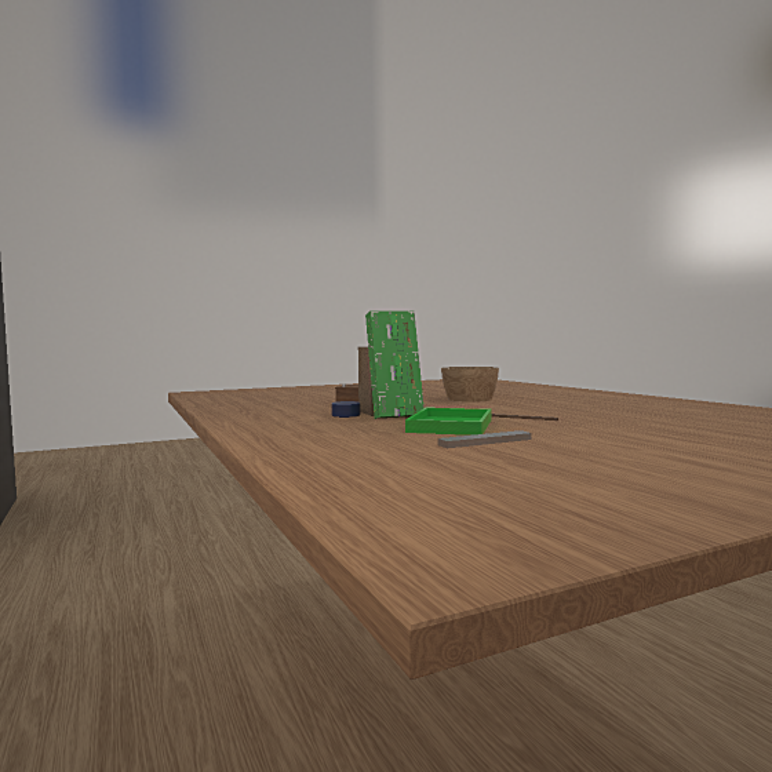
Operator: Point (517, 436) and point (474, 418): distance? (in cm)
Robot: 19.7
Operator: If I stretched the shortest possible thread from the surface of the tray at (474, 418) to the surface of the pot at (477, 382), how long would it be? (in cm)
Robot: 27.1
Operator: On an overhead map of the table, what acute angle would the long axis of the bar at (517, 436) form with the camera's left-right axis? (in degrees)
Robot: 25
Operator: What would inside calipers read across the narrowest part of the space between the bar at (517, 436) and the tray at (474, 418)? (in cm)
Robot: 3.7
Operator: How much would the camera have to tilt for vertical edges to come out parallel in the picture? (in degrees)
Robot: 5
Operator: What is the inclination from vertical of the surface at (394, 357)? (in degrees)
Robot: 14
